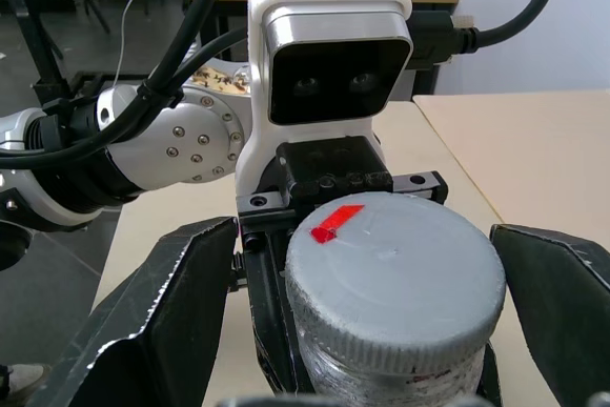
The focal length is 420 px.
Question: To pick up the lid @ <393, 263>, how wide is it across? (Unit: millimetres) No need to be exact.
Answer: 43mm

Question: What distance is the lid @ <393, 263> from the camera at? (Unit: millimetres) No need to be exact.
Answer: 85mm

